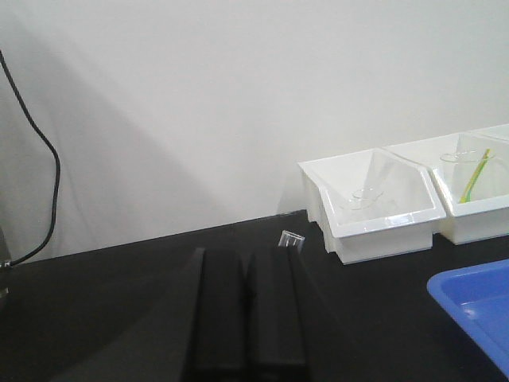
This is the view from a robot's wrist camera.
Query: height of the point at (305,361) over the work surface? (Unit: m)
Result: 0.232
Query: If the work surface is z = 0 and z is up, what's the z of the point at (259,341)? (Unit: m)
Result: 0.232
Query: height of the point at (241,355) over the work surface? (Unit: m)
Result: 0.232
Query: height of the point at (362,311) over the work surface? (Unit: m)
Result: 0.000
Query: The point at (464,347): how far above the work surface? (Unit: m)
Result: 0.000
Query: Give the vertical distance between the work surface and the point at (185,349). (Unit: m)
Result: 0.238
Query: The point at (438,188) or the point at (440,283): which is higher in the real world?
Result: point at (438,188)
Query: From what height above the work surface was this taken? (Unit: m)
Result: 0.281
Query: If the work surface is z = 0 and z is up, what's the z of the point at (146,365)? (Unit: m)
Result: 0.239
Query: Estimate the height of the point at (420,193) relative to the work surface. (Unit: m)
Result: 0.077
